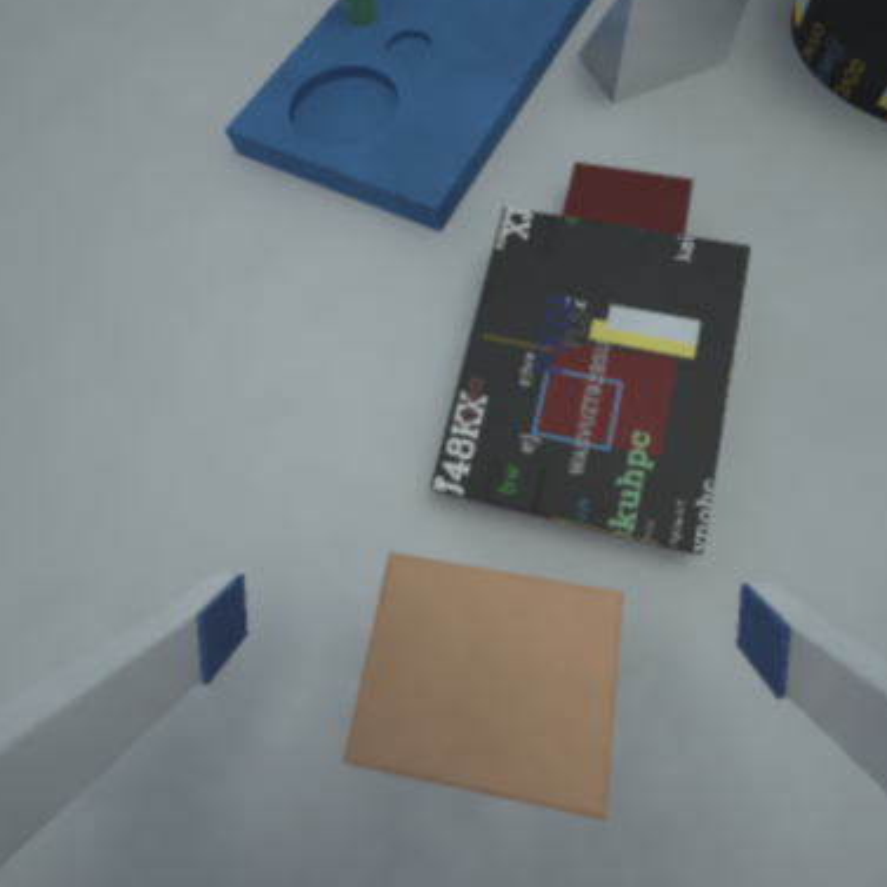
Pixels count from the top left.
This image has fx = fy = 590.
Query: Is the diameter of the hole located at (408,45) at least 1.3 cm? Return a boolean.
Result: true
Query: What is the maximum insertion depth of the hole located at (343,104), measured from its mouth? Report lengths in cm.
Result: 0.6
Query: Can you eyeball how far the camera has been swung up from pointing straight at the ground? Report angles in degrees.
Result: 21
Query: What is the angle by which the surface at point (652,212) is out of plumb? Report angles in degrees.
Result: 90
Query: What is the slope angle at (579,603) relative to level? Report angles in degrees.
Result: 1
